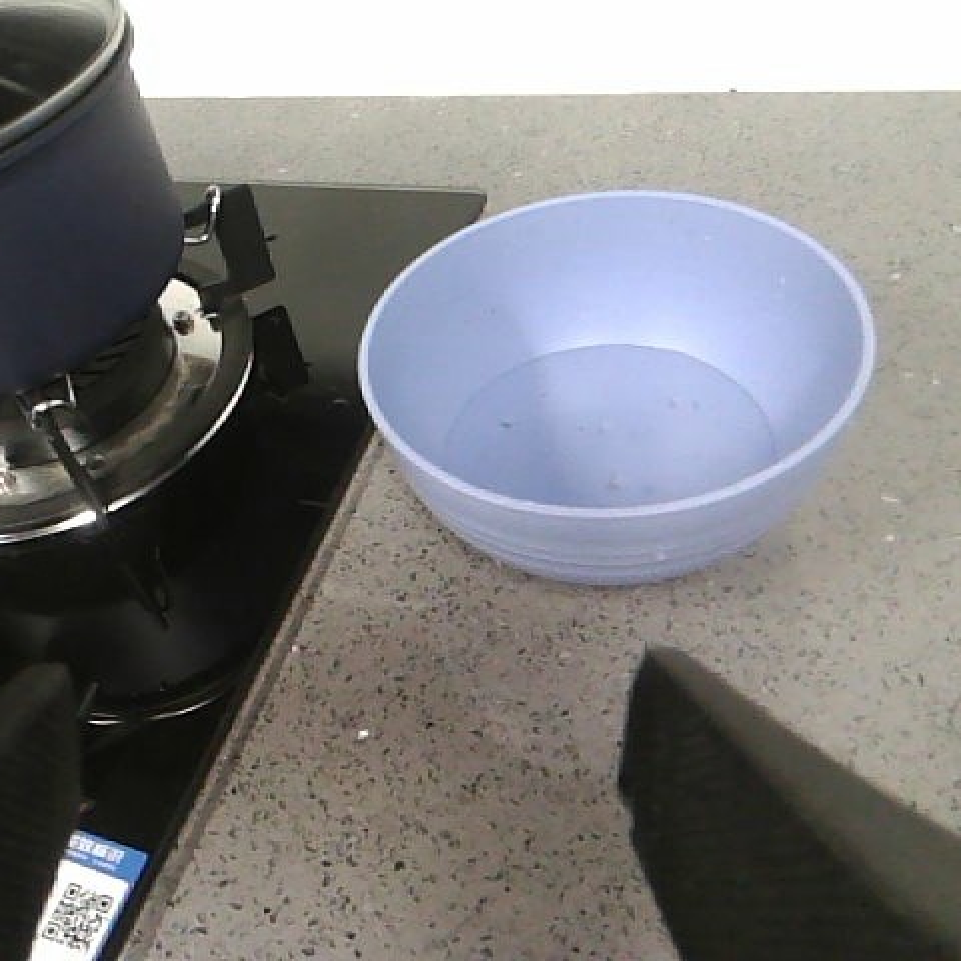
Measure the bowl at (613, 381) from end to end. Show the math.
True size ≈ 14.8 cm
Endpoints: (411, 484), (843, 269)
Size in the image = √((843 - 411)² + (484 - 269)²) = 483 px
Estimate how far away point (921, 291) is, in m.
0.386
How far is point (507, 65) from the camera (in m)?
0.552
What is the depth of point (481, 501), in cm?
26.2
